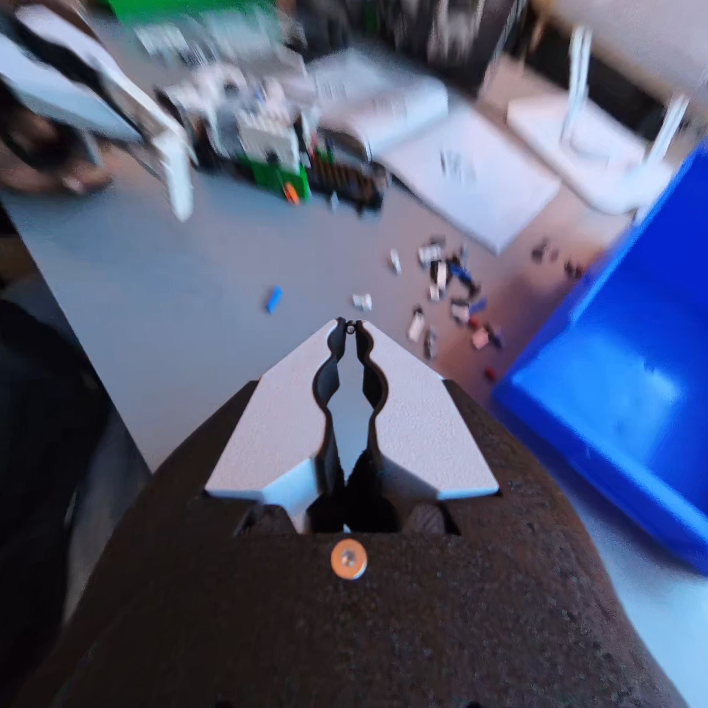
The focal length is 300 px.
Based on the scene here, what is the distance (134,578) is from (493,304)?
0.309 m

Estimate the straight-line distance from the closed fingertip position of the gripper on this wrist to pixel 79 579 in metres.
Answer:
0.354

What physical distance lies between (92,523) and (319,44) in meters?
0.680

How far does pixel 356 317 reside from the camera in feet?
0.871

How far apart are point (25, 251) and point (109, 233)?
124.9cm

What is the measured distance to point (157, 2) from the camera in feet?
1.442

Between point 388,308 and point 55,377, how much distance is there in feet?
1.115

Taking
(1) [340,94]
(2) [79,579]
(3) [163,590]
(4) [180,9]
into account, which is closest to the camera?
(3) [163,590]

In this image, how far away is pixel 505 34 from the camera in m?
0.412

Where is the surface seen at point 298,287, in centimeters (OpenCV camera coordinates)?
(-5.1, -6.1, 27.2)

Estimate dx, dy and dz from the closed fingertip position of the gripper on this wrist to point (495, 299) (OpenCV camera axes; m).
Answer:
(0.141, -0.038, 0.142)

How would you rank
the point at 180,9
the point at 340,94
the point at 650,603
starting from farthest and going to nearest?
the point at 180,9
the point at 340,94
the point at 650,603

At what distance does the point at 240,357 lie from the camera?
9.28 inches

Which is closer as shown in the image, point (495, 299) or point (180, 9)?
point (495, 299)

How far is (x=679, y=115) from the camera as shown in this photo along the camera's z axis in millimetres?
325

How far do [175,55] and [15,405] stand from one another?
0.484 meters

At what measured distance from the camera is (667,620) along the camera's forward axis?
19.1 cm

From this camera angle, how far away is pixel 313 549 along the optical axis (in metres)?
0.051

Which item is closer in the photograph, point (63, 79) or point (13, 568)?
point (63, 79)

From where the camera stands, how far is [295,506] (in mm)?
71

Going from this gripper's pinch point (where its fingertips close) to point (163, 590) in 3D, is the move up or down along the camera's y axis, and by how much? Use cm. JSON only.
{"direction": "down", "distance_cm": 5.2}

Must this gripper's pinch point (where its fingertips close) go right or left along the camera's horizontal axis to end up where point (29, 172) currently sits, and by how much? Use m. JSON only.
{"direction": "left", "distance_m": 0.277}

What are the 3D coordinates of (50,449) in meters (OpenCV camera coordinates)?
(-0.279, 0.088, 0.273)

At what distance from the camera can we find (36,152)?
0.211 m

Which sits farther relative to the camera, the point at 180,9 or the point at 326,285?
the point at 180,9

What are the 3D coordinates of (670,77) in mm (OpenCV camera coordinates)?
(297, -260, 279)

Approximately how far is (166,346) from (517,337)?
302 mm
